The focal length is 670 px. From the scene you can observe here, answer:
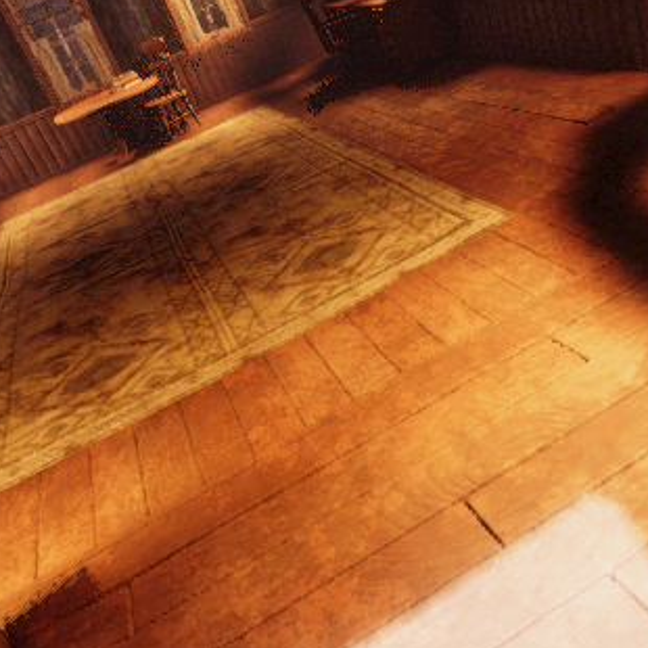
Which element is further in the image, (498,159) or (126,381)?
(498,159)

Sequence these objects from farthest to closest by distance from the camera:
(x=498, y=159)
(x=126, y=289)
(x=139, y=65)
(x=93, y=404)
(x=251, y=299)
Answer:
(x=139, y=65)
(x=126, y=289)
(x=498, y=159)
(x=251, y=299)
(x=93, y=404)

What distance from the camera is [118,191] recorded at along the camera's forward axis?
7279 mm

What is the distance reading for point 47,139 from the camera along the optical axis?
926cm

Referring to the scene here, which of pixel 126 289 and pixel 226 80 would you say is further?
pixel 226 80

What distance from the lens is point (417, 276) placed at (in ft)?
12.1

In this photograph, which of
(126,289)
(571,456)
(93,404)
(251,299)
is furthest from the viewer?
(126,289)

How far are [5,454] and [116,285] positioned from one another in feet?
5.60

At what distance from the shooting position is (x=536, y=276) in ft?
10.8

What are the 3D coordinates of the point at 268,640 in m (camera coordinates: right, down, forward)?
(-0.17, 0.98, 2.23)

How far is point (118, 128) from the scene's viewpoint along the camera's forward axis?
8552 millimetres

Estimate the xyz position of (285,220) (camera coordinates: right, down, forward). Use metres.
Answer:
(-0.28, -0.79, 4.92)

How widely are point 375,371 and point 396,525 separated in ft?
2.92

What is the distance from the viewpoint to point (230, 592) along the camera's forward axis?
7.98ft

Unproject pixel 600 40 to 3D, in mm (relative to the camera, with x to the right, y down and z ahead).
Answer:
(2261, -2326, 5212)

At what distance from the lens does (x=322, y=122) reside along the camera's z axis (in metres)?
6.93

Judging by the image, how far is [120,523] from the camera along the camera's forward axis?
2.93m

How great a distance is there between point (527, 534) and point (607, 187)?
235 cm

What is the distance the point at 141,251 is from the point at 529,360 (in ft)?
11.8

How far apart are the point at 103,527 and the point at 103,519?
52mm

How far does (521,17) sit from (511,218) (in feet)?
10.4

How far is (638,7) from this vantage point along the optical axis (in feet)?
15.4

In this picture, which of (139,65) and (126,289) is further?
(139,65)
